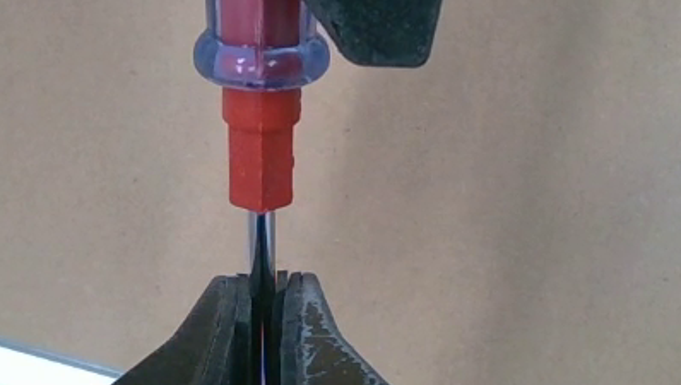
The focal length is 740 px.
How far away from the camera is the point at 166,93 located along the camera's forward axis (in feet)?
0.926

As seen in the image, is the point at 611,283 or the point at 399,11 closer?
the point at 399,11

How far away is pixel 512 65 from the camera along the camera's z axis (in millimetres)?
273

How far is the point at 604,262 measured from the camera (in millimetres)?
265

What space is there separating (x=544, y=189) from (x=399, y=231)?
54 mm

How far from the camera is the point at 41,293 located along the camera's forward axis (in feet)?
0.919

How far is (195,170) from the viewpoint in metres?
0.279

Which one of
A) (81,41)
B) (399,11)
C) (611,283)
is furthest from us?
(81,41)

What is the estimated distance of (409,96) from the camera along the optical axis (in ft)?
0.901

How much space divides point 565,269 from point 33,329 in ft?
0.658

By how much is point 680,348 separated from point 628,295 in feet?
0.081

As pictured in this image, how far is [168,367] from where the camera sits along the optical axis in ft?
0.314

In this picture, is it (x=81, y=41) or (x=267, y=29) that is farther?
(x=81, y=41)

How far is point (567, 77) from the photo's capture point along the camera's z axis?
27.1cm

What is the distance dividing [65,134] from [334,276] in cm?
11.9

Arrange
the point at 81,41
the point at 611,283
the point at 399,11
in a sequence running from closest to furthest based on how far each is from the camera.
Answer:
1. the point at 399,11
2. the point at 611,283
3. the point at 81,41

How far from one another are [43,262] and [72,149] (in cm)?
4.5

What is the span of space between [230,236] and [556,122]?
5.01 inches

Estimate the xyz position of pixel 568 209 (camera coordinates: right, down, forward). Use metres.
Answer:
(0.081, 0.006, 0.267)

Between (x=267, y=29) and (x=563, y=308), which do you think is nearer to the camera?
(x=267, y=29)

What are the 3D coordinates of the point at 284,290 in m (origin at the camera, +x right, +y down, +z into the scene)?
(-0.010, 0.018, 0.136)

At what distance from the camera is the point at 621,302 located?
26.4 centimetres

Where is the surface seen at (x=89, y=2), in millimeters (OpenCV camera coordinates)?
(-101, -76, 288)
